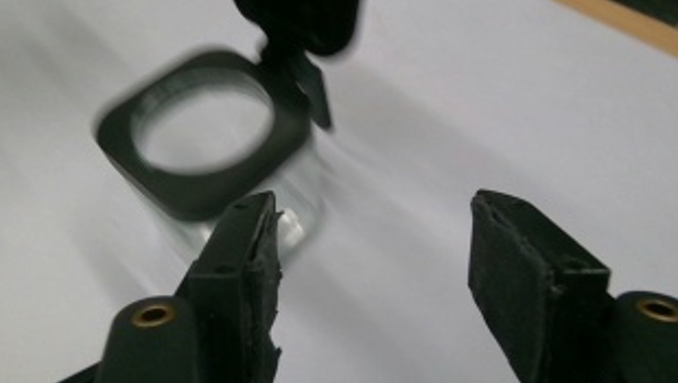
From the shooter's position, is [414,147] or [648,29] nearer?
[414,147]

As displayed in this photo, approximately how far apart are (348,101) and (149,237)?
0.150 m

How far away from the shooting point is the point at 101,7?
39.4cm

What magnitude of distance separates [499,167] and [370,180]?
0.248 ft

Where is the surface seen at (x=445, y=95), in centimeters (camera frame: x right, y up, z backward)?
(7.0, 6.4, -31.6)

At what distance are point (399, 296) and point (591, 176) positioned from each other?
0.135 meters

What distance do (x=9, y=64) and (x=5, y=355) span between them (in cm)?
23.5

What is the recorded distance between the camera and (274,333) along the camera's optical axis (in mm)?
222

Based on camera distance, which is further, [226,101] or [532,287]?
[226,101]

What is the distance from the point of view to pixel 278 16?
0.611ft

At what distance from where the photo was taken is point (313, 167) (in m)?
0.282

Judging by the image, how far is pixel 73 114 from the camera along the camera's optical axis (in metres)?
0.317

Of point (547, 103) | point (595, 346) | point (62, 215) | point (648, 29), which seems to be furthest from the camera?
point (648, 29)

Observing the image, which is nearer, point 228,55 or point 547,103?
point 228,55

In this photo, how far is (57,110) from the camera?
0.320 m

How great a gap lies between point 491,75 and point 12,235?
1.023ft

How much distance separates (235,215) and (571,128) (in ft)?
0.866

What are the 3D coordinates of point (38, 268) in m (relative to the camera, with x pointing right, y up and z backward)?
(-0.159, -0.041, -0.248)

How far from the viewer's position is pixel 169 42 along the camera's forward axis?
0.363 meters

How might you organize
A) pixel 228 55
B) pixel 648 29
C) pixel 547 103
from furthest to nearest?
pixel 648 29 → pixel 547 103 → pixel 228 55

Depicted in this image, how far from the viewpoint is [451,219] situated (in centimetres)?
25.6

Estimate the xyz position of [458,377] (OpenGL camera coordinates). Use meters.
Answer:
(0.052, -0.081, -0.208)

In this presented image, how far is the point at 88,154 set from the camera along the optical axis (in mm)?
296
